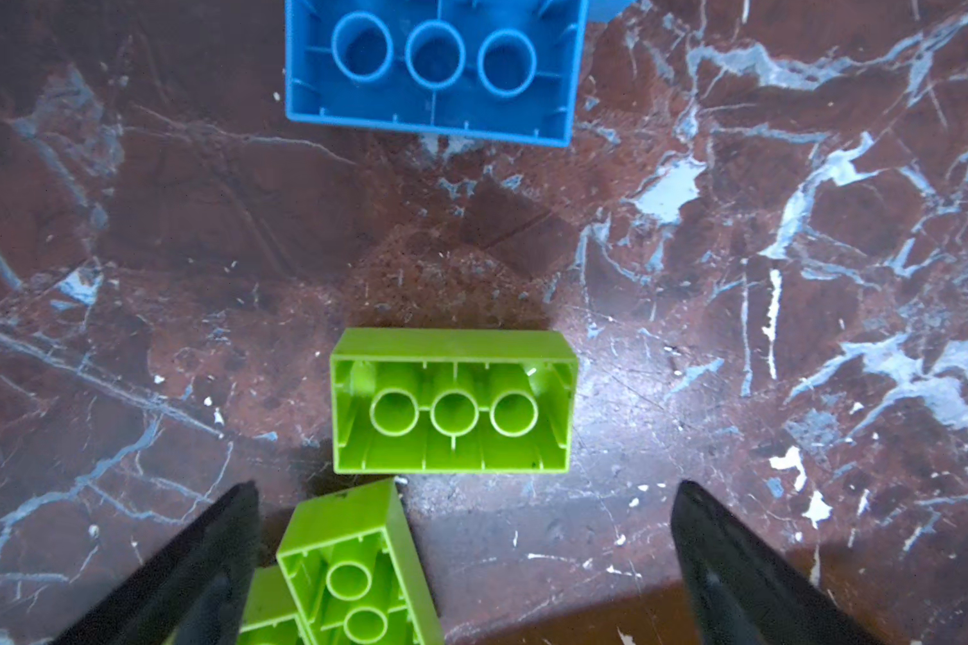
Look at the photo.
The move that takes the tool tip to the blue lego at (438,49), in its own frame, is 0.004 m left, 0.084 m up and 0.047 m forward.
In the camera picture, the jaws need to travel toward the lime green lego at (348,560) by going down.
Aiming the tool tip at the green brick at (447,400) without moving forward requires 0.003 m left and 0.002 m up.
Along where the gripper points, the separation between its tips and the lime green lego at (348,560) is 0.014 m.
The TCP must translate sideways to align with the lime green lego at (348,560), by 0.032 m left.
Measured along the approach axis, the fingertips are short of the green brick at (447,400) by 0.030 m.
